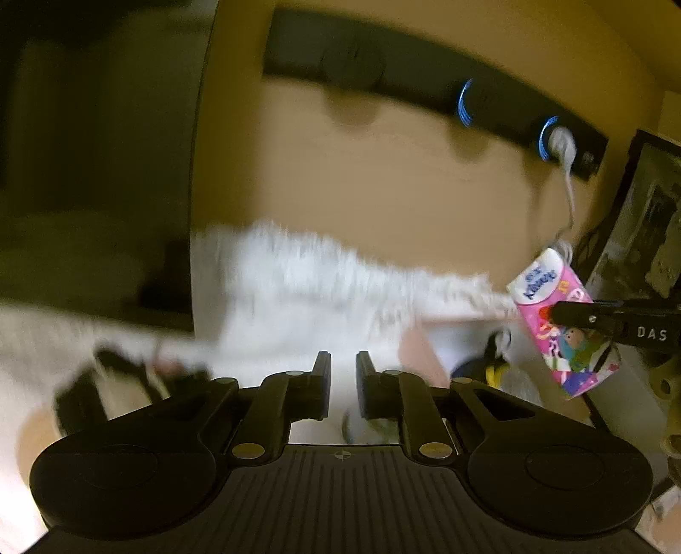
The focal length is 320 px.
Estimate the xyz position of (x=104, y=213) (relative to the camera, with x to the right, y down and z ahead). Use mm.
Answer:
(-190, -52, 198)

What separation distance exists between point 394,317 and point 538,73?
0.387 metres

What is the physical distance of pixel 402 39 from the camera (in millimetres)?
257

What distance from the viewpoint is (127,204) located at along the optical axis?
19.9 cm

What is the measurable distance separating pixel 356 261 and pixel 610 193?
0.491 metres

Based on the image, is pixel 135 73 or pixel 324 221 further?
pixel 324 221

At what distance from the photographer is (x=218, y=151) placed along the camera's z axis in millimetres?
313

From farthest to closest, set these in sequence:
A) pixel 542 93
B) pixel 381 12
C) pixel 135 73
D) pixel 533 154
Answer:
pixel 533 154, pixel 542 93, pixel 381 12, pixel 135 73

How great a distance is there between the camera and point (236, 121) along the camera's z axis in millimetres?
300

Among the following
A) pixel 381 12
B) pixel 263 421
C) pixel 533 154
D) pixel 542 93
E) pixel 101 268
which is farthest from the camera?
pixel 533 154

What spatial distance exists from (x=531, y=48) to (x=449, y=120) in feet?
0.559

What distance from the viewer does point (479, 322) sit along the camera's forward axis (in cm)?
41.0

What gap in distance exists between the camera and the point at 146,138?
181 mm

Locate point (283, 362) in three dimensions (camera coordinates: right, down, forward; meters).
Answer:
(-0.070, 0.097, 0.359)

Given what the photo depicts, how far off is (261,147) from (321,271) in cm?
15.3

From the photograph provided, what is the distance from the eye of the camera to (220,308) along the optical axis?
32.7cm

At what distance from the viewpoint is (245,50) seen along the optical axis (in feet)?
0.859

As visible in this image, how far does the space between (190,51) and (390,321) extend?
36.1 centimetres

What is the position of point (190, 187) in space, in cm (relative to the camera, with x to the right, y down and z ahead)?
(-11.1, -6.6, 20.5)

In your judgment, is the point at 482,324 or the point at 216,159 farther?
the point at 482,324

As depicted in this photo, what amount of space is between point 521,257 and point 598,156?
0.720 ft

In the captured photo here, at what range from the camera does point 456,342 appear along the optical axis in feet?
1.360
